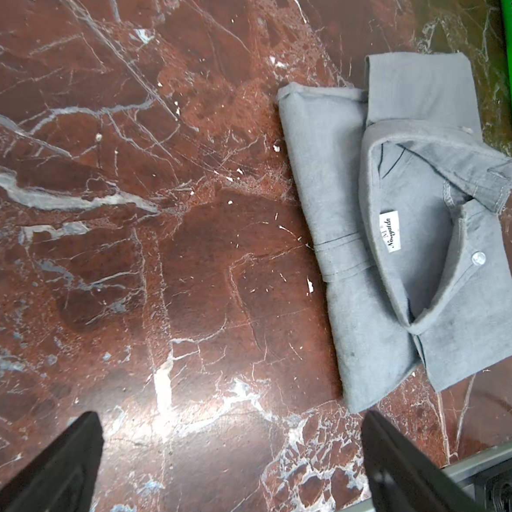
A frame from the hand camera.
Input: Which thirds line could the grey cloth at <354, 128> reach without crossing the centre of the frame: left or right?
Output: Right
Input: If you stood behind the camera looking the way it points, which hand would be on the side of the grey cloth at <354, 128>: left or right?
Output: Right
